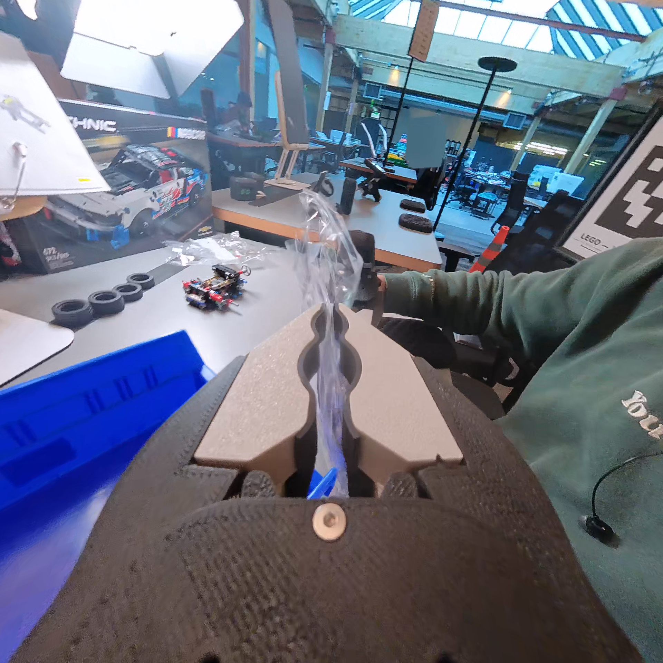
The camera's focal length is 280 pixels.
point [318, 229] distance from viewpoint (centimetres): 16.5
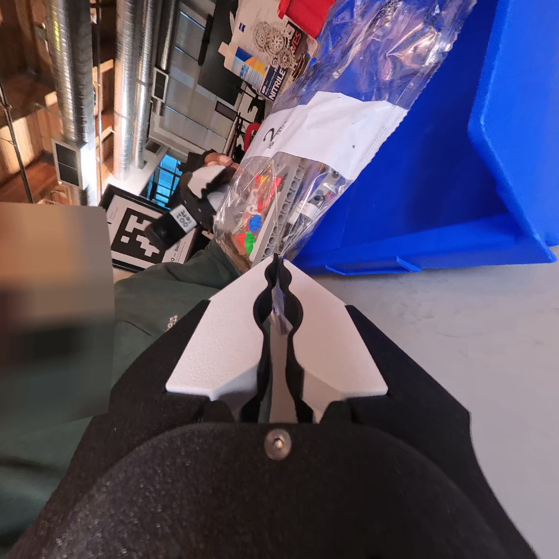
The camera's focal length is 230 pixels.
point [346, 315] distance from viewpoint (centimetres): 8.9
